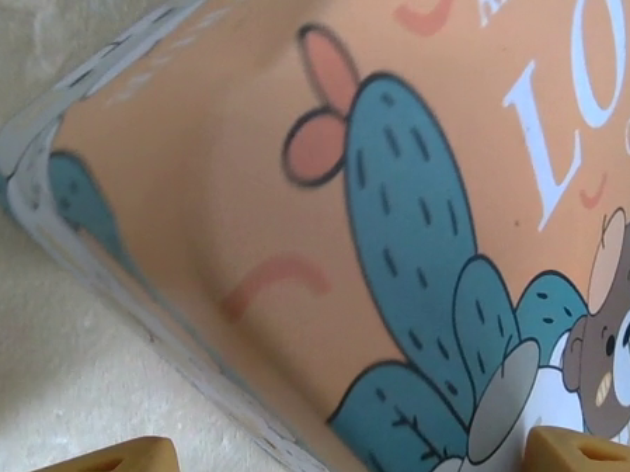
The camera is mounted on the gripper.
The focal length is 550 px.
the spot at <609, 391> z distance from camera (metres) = 0.113
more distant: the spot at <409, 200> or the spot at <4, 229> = spot at <4, 229>
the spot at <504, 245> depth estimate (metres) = 0.077
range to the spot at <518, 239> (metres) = 0.079
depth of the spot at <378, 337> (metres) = 0.062
